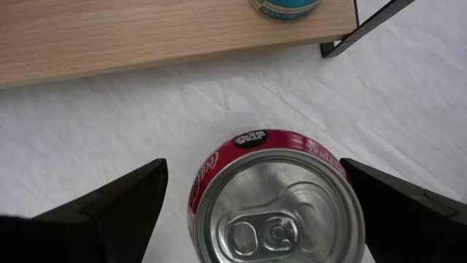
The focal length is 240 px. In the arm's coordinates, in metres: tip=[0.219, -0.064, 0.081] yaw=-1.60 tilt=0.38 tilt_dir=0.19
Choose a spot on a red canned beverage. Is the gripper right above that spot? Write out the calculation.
Red canned beverage: at (274, 210)
Spot straight below the gripper: (255, 171)
Gap right in the image ≈ 0.005 m
Gap up in the image ≈ -0.008 m
Image right, in the arm's axes = (cos(yaw), sin(yaw)) = (cos(-1.60), sin(-1.60)) = (-0.029, -1.000)
Image up, in the arm's axes = (-sin(yaw), cos(yaw)) = (1.000, -0.029)
Move = gap right * image right + gap up * image up = 0.005 * (-0.029, -1.000) + (-0.008) * (1.000, -0.029) = (-0.008, -0.005) m
New position = tip + move = (0.219, -0.064) + (-0.008, -0.005) = (0.211, -0.069) m
Length of the move = sqrt((-0.008)^2 + (-0.005)^2) = 0.009 m
Lined up (within 0.02 m)? 0.009 < 0.02, so yes
